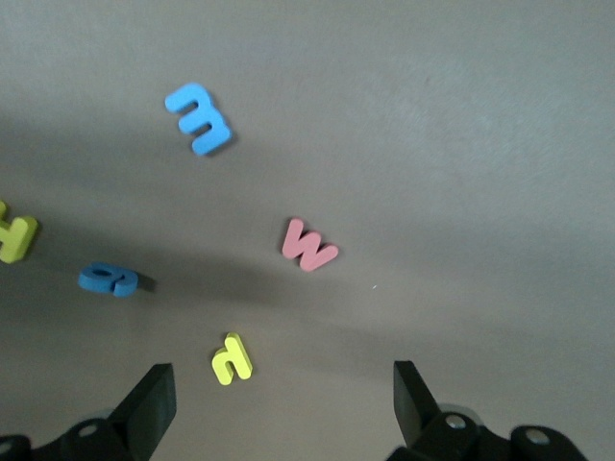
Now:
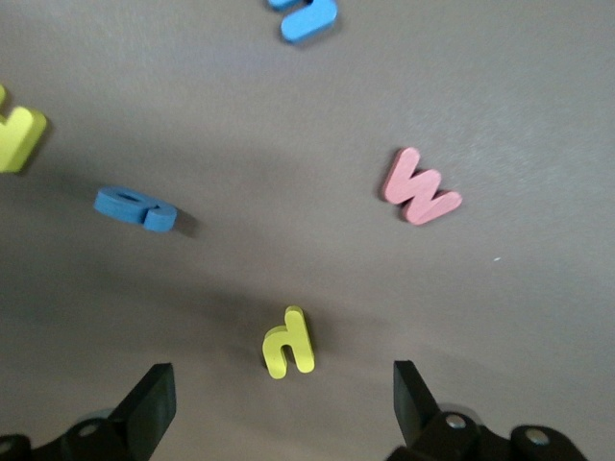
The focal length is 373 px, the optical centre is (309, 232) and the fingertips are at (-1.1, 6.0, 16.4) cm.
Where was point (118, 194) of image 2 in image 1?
[94, 272]
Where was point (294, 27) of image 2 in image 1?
[201, 146]
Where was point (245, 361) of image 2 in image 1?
[201, 376]
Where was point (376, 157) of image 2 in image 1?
[274, 225]
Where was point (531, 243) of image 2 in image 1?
[397, 272]
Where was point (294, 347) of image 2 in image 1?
[235, 362]
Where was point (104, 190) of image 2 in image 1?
[84, 271]
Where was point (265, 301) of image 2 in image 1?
[210, 332]
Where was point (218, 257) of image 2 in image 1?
[171, 304]
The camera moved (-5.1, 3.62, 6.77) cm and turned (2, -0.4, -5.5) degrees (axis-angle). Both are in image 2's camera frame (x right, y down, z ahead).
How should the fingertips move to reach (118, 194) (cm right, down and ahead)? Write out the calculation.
In image 1: (94, 272)
Lens distortion: small
Without the rotation = (94, 272) rotated by (-2, 0.4, 5.5) degrees = (93, 264)
Shift in y = 264 - 194 = 70 px
Pixels from centre = 264 - 232 = 32 px
Depth = (focal length × move down - pixels from centre × move ahead) / shift = (373 × 3.62 - 32 × 6.77) / 70 = (1350.26 - 216.64) / 70 = 1133.62 / 70 = 16.2 cm
Right of the camera = (x - centre x) × depth / focal length = (118 - 309) × 16.2 / 373 = -8.3 cm
Down from the camera = (y - centre y) × depth / focal length = (194 - 232) × 16.2 / 373 = -1.7 cm
From the fingertips = (right, down, depth) - fingertips = (-8.3, -1.7, 16.2) - (-1.1, 6.0, 16.4) = (-7.2, -7.7, -0.2) cm
Is that point where the fingertips would close? no
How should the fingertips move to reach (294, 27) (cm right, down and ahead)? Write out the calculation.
In image 1: (201, 146)
Lens distortion: small
Without the rotation = (201, 146) rotated by (-2, 0.4, 5.5) degrees = (213, 150)
Shift in y = 150 - 27 = 123 px
Pixels from centre = 150 - 232 = -82 px
Depth = (focal length × move down - pixels from centre × move ahead) / shift = (373 × 3.62 - (-82) × 6.77) / 123 = (1350.26 - (-555.14)) / 123 = 1905.4 / 123 = 15.5 cm
Right of the camera = (x - centre x) × depth / focal length = (294 - 309) × 15.5 / 373 = -0.6 cm
Down from the camera = (y - centre y) × depth / focal length = (27 - 232) × 15.5 / 373 = -8.5 cm
From the fingertips = (right, down, depth) - fingertips = (-0.6, -8.5, 15.5) - (-1.1, 6.0, 16.4) = (0.5, -14.5, -0.9) cm
Is that point where the fingertips would close? no
